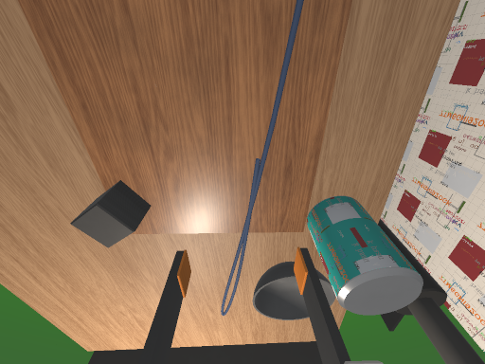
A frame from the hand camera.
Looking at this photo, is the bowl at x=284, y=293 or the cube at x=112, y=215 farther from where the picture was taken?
bowl
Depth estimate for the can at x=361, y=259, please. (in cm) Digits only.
17.3
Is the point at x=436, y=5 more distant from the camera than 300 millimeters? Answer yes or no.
no
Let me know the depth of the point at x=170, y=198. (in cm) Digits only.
25.3
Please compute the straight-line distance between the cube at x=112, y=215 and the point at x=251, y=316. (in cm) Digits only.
36.7
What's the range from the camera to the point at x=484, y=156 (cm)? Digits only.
42.0
